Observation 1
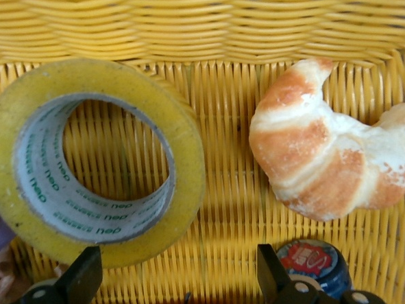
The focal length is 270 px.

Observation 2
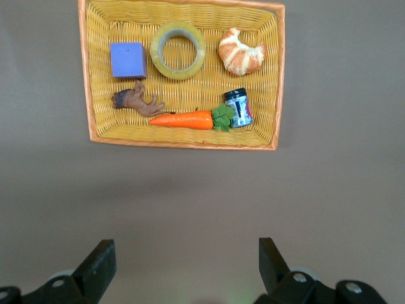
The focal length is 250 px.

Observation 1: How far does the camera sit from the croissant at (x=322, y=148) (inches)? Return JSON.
{"result_in": 5.3}
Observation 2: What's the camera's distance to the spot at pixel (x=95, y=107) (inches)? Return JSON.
{"result_in": 19.5}
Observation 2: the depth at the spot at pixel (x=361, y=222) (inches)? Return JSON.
{"result_in": 24.4}
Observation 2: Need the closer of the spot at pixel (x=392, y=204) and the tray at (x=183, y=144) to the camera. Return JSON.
{"result": "tray at (x=183, y=144)"}
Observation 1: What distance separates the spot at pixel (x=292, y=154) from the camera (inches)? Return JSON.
{"result_in": 5.4}
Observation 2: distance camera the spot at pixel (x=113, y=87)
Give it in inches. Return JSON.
{"result_in": 21.1}
